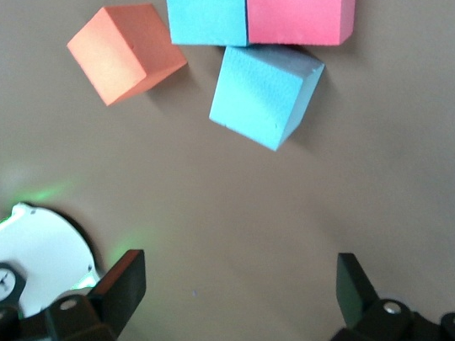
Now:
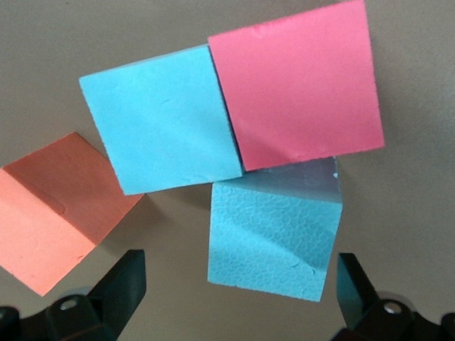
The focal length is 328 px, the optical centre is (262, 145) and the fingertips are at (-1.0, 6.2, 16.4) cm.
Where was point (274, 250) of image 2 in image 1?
[254, 104]
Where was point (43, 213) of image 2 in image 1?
[120, 44]
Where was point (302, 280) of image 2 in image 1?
[267, 130]
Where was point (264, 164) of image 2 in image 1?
[261, 39]
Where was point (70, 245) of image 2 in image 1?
[131, 71]
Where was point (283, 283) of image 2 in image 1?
[254, 129]
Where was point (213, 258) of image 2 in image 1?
[215, 101]
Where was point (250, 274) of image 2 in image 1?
[236, 118]
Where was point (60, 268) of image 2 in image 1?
[122, 87]
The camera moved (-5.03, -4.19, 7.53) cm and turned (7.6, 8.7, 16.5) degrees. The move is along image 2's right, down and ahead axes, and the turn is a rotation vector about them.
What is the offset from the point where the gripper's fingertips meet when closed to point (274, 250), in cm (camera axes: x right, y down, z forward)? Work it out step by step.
Match in image 1: (254, 104)
Lens distortion: small
Corrected for the turn = (254, 104) rotated by (-7.6, -8.7, -16.5) degrees = (199, 158)
Shift in y = 158 - 250 = -92 px
Pixels from centre = 158 - 145 = 13 px
Depth = (focal length * move down - pixels from centre * move ahead) / shift = (328 * (-4.19) - 13 * 7.53) / (-92) = (-1374.32 - 97.89) / (-92) = -1472.21 / (-92) = 16.0 cm
Right of the camera = (x - centre x) * depth / focal length = (274 - 262) * 16.0 / 328 = 0.6 cm
Down from the camera = (y - centre y) * depth / focal length = (250 - 145) * 16.0 / 328 = 5.1 cm
From the fingertips = (right, down, depth) - fingertips = (0.6, 5.1, 16.0) - (-1.0, 6.2, 16.4) = (1.6, -1.1, -0.4) cm
Would the fingertips close on that exact spot? maybe
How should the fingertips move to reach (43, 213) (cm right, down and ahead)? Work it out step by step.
Match in image 1: (120, 44)
Lens distortion: small
Corrected for the turn = (120, 44) rotated by (-7.6, -8.7, -16.5) degrees = (42, 137)
Shift in y = 137 - 213 = -76 px
Pixels from centre = 137 - 145 = -8 px
Depth = (focal length * move down - pixels from centre * move ahead) / shift = (328 * (-4.19) - (-8) * 7.53) / (-76) = (-1374.32 - (-60.24)) / (-76) = -1314.08 / (-76) = 17.3 cm
Right of the camera = (x - centre x) * depth / focal length = (43 - 262) * 17.3 / 328 = -11.6 cm
Down from the camera = (y - centre y) * depth / focal length = (213 - 145) * 17.3 / 328 = 3.6 cm
From the fingertips = (right, down, depth) - fingertips = (-11.6, 3.6, 17.3) - (-1.0, 6.2, 16.4) = (-10.6, -2.6, 0.9) cm
Would the fingertips close on that exact spot? no
